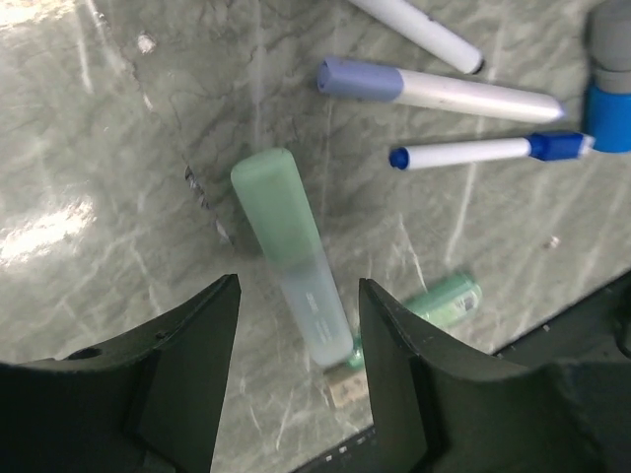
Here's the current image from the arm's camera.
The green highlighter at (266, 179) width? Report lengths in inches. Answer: 0.9 in, roughly.
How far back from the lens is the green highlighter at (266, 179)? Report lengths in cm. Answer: About 13.6 cm from the camera.
